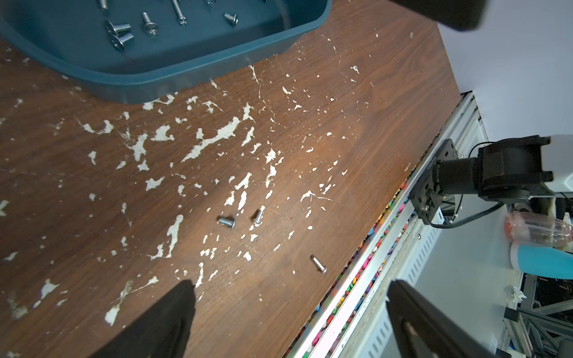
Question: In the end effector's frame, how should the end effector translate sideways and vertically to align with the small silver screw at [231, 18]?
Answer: 2.3 in left, 5.2 in up.

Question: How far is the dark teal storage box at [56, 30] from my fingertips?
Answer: 9.0 in.

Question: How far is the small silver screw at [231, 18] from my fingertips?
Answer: 9.5 in.

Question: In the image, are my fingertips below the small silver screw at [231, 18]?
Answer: Yes.

